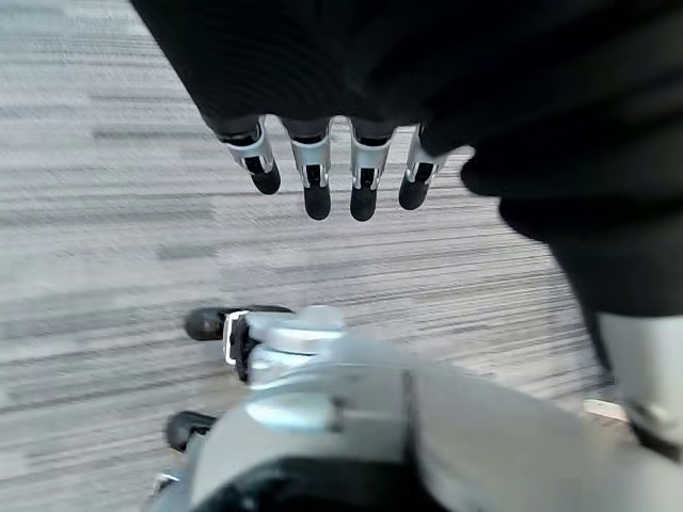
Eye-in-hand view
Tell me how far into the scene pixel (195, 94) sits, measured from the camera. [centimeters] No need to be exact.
~7 centimeters

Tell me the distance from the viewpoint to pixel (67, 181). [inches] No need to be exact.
~20 inches

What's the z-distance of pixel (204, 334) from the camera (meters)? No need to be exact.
~0.51 meters

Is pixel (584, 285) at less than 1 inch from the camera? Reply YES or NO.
NO

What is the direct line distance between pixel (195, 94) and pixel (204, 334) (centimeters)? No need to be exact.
~49 centimeters

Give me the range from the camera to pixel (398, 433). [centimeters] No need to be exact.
~8 centimeters

